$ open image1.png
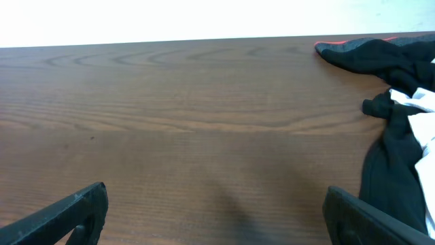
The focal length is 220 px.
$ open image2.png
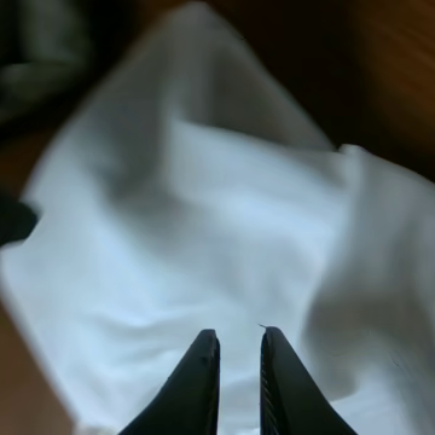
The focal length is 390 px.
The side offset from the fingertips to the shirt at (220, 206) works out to 0.009 m left.
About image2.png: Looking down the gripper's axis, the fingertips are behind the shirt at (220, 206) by 0.089 m.
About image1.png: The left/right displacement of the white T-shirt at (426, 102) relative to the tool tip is 0.273 m right.
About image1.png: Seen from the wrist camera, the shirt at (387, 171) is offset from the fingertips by 0.187 m right.
